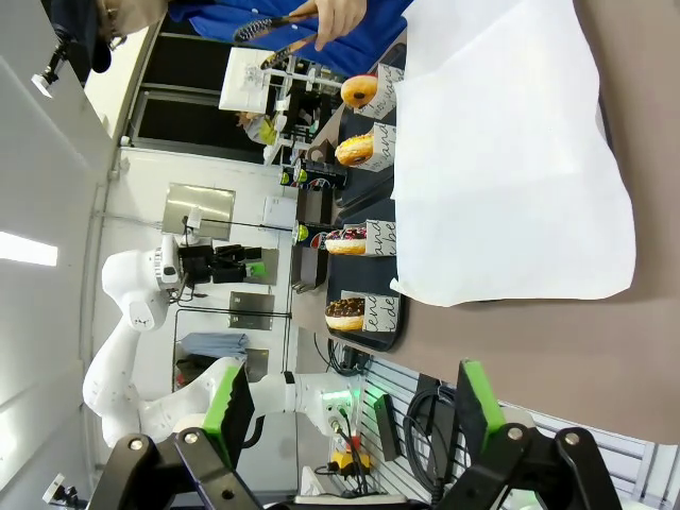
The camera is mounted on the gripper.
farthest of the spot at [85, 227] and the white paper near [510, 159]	the spot at [85, 227]
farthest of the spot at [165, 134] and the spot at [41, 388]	the spot at [165, 134]
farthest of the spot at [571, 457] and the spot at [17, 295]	the spot at [17, 295]
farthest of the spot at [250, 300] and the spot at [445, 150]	the spot at [250, 300]
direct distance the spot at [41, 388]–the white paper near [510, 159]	11.5 feet
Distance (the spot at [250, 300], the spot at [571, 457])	13.6 feet
